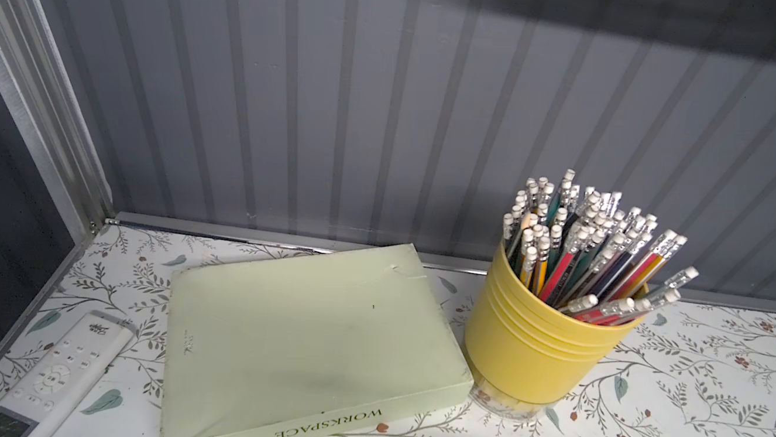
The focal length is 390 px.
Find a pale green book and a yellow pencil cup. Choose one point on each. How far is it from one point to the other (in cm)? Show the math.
Pale green book: at (312, 347), depth: about 37.0 cm
Yellow pencil cup: at (531, 349), depth: about 31.1 cm
Gap in the image plane: about 18.1 cm
Depth gap = 37.0 - 31.1 = 5.9 cm
Straight-line distance = sqrt(gap in the image plane^2 + depth gap^2) = sqrt(18.1^2 + 5.9^2) = 19.0 cm
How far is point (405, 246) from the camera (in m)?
0.470
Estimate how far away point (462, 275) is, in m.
0.520
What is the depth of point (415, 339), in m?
0.391
